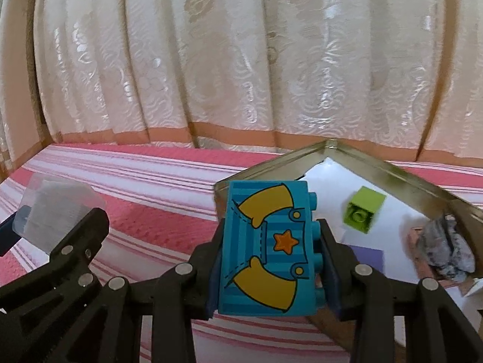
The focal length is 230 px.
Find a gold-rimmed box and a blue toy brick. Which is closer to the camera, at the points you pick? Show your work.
Gold-rimmed box: pixel (431, 200), depth ≈ 23.4 cm
Blue toy brick: pixel (269, 265), depth ≈ 8.6 cm
Compare the depths: 8.6 < 23.4
Answer: blue toy brick
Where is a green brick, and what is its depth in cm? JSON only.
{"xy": [366, 202], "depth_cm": 22.8}
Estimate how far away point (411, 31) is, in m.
0.266
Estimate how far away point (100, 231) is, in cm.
10.2
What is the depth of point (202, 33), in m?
0.319
